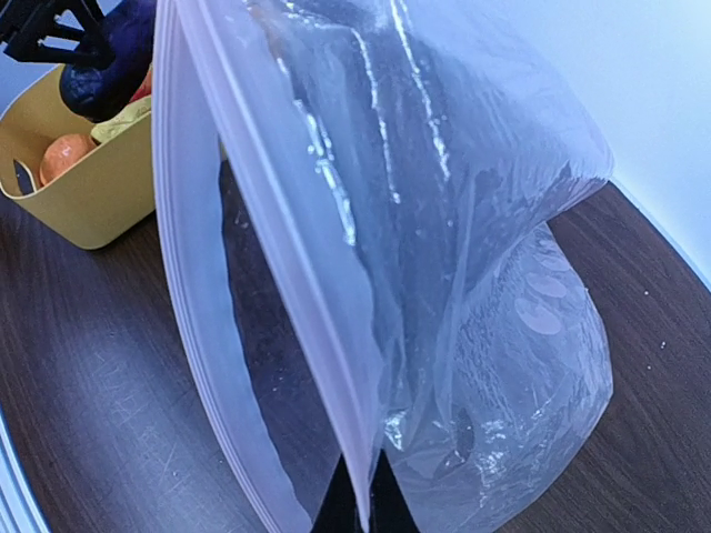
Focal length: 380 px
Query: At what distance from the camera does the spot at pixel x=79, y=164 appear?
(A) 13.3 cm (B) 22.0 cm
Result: (B)
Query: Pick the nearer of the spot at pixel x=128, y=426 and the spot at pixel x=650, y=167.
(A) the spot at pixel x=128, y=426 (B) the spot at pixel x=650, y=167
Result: (A)
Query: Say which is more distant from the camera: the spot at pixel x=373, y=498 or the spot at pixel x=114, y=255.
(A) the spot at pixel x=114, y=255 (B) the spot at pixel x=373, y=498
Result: (A)
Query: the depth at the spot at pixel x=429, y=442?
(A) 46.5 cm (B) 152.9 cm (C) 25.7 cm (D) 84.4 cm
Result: (C)
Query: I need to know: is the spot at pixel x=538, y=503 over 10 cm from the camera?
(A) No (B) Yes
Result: (B)
